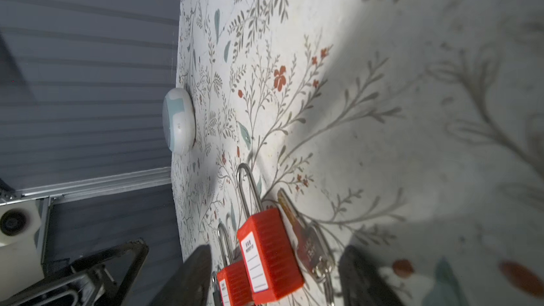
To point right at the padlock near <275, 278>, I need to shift 0.1 centimetres right and 3.7 centimetres down.
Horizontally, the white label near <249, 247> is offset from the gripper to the left.
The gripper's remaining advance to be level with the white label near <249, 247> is 3.6 centimetres.
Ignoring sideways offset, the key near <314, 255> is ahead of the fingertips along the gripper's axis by 1.6 centimetres.
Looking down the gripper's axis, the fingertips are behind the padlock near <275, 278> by 1.5 centimetres.
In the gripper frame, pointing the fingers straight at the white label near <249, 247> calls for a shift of 1.6 centimetres left and 4.0 centimetres down.
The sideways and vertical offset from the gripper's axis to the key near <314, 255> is 2.2 centimetres right and 2.0 centimetres down.
